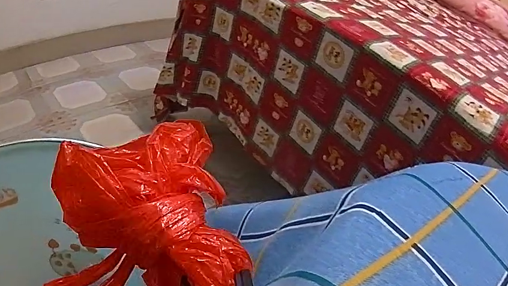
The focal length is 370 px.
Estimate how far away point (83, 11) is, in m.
1.53
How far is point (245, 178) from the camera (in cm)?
116.0
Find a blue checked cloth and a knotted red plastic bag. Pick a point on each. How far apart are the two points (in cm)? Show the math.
Blue checked cloth: at (390, 270), depth ≈ 21.1 cm
Knotted red plastic bag: at (133, 200), depth ≈ 11.8 cm
Difference across the image ≈ 14.6 cm
Depth difference = 21.1 - 11.8 = 9.3 cm
Total distance = √(difference across the image² + depth difference²) = √(14.6² + 9.3²) = 17.3 cm
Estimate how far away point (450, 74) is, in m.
0.59
